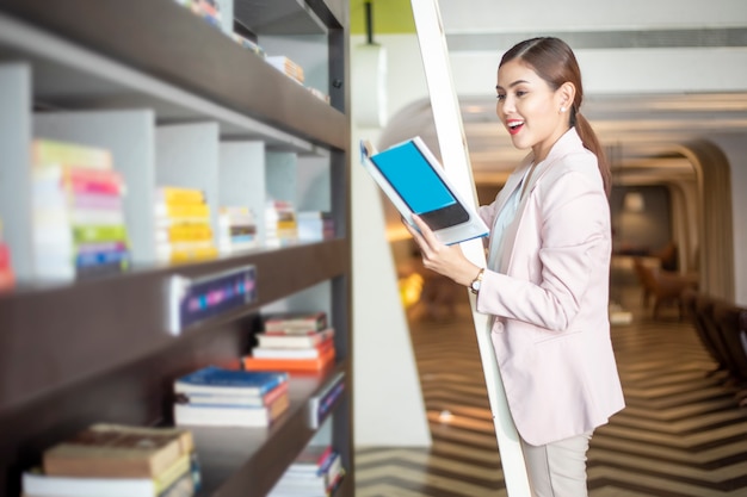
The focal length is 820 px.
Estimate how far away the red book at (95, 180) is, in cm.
128.1
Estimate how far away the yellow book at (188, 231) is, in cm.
163.6
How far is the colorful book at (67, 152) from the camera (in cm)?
123.4
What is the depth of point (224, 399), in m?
2.094
